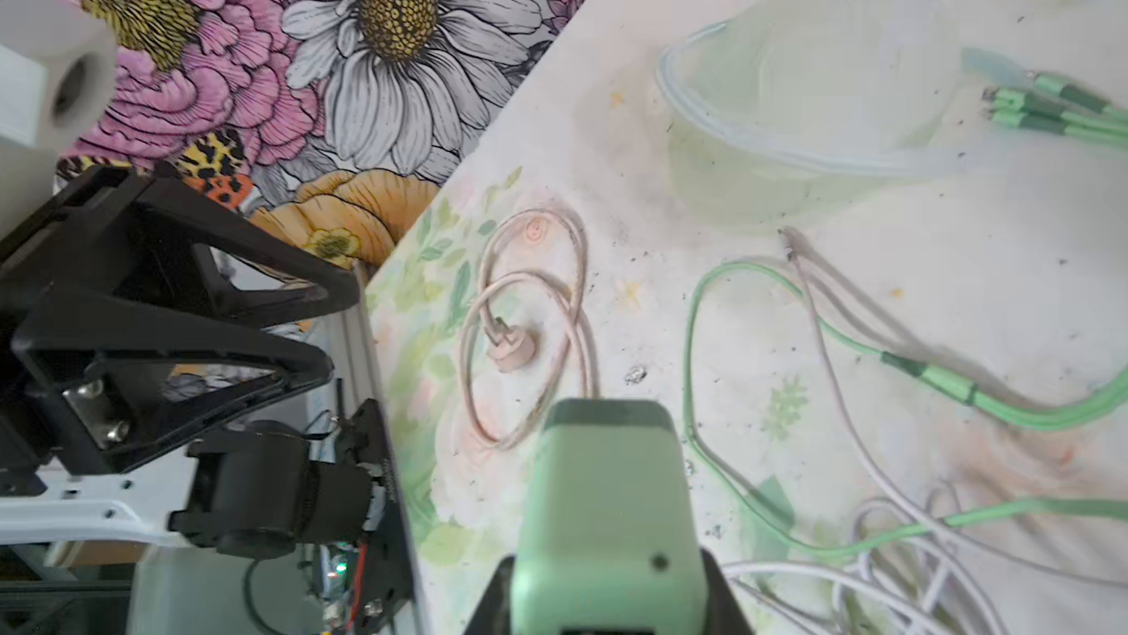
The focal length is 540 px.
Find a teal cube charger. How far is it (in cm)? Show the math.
Pixel: (607, 592)
Edges: (514, 563), (702, 563)
Size in pixels = 702 - 514 = 188 px
Real size ≈ 2.5 cm
Distance from the camera = focal length * real size / size in pixels = 540 * 2.5 / 188 = 7.2 cm
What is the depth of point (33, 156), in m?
0.17
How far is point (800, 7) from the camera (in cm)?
39.9
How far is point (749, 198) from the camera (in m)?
0.37
